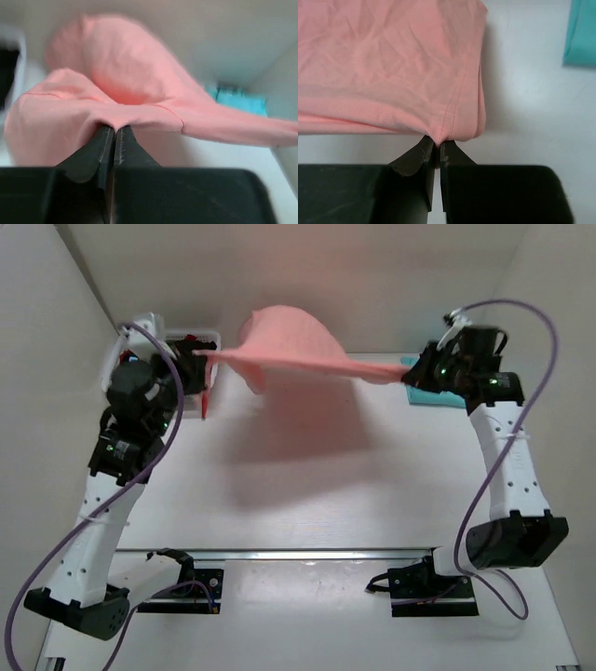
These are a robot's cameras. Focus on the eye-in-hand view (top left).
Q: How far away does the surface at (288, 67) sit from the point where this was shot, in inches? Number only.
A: 35.2
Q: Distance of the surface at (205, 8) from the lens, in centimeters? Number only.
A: 65.6
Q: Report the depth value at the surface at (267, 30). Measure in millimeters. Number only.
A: 779
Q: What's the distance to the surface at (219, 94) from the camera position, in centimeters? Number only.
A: 92.2
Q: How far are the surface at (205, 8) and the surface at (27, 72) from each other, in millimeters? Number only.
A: 514
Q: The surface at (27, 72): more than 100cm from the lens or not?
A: No.
